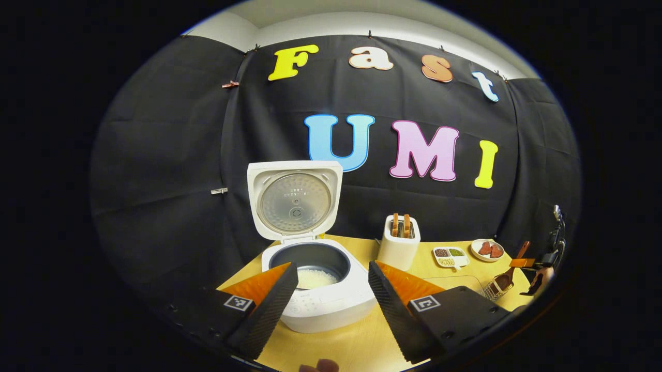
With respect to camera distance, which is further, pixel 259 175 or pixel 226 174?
pixel 226 174

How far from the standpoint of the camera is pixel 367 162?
2.381 feet

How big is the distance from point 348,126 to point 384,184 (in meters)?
0.347

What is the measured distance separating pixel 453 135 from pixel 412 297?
88.1 cm

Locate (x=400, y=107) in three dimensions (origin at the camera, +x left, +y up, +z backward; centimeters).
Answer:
(-32.4, 44.7, -64.9)

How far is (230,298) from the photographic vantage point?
0.062m

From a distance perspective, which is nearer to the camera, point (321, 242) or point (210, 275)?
point (321, 242)

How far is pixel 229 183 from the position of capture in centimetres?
81.8

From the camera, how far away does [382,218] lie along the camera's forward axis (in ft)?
2.513

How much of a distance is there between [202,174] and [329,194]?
2.332 ft

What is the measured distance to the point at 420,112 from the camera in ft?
2.088

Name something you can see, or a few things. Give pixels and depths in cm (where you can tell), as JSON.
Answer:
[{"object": "wire chopstick holder", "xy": [494, 291]}, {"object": "white rice cooker", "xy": [331, 305], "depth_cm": 21.5}, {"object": "dark wooden spoon", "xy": [510, 271]}, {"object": "white toaster", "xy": [398, 243], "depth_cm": 46.3}]

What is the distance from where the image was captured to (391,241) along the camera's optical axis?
18.62 inches

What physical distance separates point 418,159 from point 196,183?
1099mm

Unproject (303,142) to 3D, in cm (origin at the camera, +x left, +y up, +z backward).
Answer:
(13.2, 25.6, -74.7)

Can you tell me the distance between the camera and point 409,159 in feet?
2.278

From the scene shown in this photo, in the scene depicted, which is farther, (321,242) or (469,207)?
(469,207)

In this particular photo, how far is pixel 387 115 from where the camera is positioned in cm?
66.7
